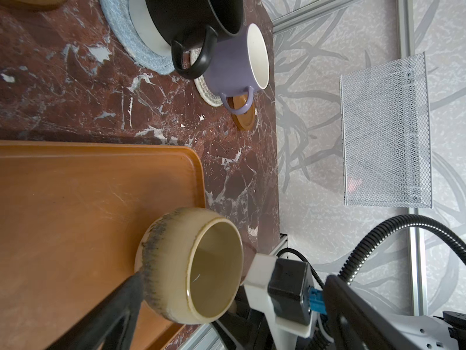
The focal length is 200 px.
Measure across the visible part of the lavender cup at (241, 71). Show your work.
Real size ≈ 11.6 cm
Opposite edges: (210, 90), (267, 57)
Apparent size = √((267 − 210)² + (90 − 57)²) = 66 px
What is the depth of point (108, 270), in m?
0.19
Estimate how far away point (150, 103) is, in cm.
24.3
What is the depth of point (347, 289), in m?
0.08
